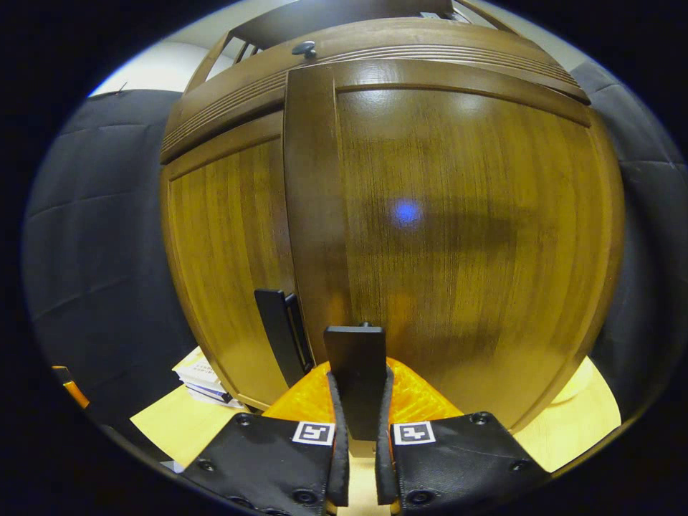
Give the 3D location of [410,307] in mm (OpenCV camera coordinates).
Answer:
(52, 44, 173)

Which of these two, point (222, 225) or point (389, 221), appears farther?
point (222, 225)

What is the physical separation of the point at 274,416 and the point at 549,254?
209 mm

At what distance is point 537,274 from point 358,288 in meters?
0.15

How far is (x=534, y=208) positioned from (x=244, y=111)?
28.6cm

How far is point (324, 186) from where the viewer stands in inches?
6.37

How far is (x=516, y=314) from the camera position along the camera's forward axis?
0.14 meters

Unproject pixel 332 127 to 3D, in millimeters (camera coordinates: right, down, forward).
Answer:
(-11, -112, 148)

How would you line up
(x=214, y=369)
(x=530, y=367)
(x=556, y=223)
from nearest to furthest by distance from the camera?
(x=556, y=223) → (x=530, y=367) → (x=214, y=369)

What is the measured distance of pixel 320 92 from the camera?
0.14 meters

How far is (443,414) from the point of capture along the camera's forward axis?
64 mm

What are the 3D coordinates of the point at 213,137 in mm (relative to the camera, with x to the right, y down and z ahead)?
(-157, -162, 204)

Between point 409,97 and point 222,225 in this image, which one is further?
point 222,225

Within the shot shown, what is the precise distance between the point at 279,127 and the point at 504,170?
0.622 feet

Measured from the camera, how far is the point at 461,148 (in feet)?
0.42

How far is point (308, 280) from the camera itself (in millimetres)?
183

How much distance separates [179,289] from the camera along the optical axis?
0.953ft

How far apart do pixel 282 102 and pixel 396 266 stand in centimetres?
20.3

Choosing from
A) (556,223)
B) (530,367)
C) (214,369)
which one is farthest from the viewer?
(214,369)

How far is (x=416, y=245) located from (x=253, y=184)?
159mm

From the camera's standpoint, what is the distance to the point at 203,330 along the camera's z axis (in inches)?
11.97

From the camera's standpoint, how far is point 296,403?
0.267ft

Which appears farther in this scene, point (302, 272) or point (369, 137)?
point (302, 272)
